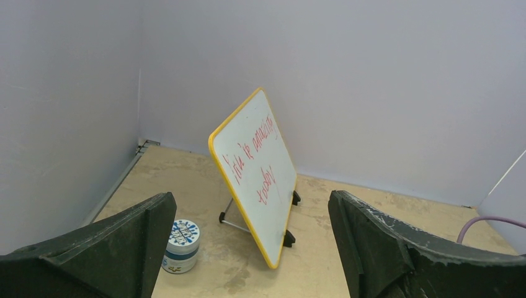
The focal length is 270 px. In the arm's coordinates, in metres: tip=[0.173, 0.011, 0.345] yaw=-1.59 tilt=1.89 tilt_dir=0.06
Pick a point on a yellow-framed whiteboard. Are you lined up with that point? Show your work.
Yellow-framed whiteboard: pixel (249, 152)
Spot straight below the gripper: below the picture
Offset right in the picture: about 0.013 m
Offset up in the picture: about 0.328 m
Picture right, in the arm's axes = (cos(yaw), sin(yaw)) = (cos(-1.59), sin(-1.59)) = (-0.019, -1.000)
Picture up, in the arm's axes = (-sin(yaw), cos(yaw)) = (1.000, -0.019)
Move = offset right * picture right + offset up * picture up = 0.013 * (-0.019, -1.000) + 0.328 * (1.000, -0.019) = (0.328, -0.019) m
New position = tip + move = (0.173, 0.011) + (0.328, -0.019) = (0.501, -0.008) m
Distance to move = sqrt(0.328^2 + (-0.019)^2) = 0.329 m
Lined up (within 0.02 m)? 0.329 >= 0.02, so no
